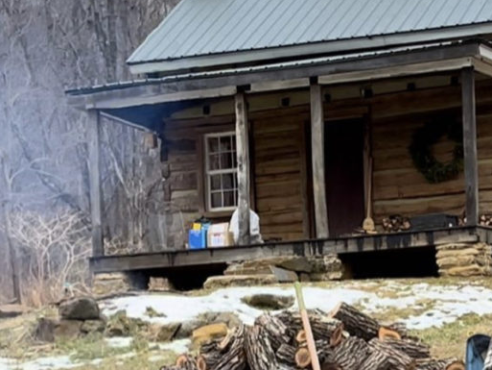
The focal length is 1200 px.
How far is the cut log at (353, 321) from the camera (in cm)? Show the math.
Opposite edges: (334, 310), (378, 335)
True size ≈ 37.5 cm
Apparent size = √((378 − 334)² + (335 − 310)²) = 51 px
Depth = focal length × true size / apparent size = 1200 × 37.5 / 51 = 882.4 cm
